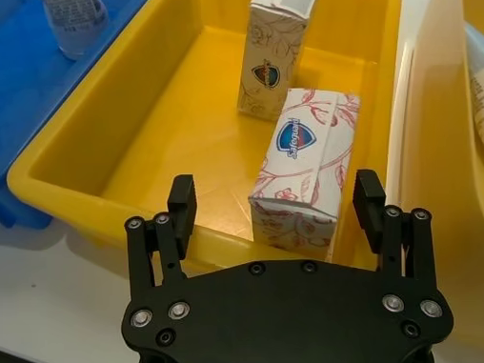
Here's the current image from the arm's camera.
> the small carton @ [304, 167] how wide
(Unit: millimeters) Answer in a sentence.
The small carton @ [304, 167] is approximately 32 mm in width.
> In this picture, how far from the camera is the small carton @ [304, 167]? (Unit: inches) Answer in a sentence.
The range from the camera to the small carton @ [304, 167] is 5.7 in.
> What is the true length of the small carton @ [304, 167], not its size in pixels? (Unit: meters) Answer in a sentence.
Based on the photo, the length of the small carton @ [304, 167] is estimated at 0.072 m.
